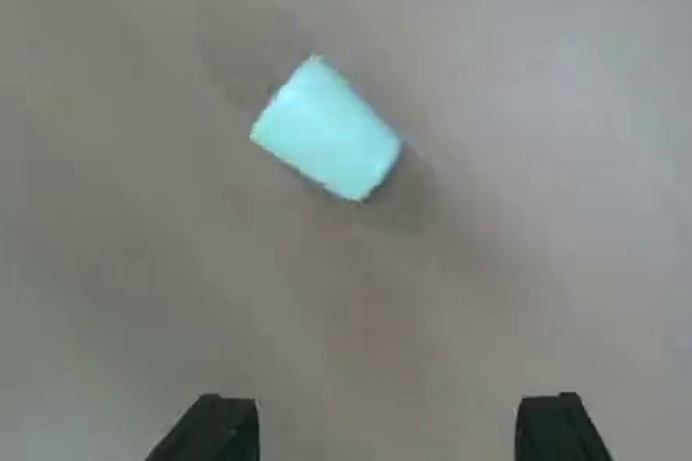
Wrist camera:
1. Estimate the light sky-blue tapered plastic cup at (316, 124)'s real width, not how big it looks in the image.
3.4in
2. Can you tell how far the light sky-blue tapered plastic cup at (316, 124) is from the camera?
It's about 15.3in away.
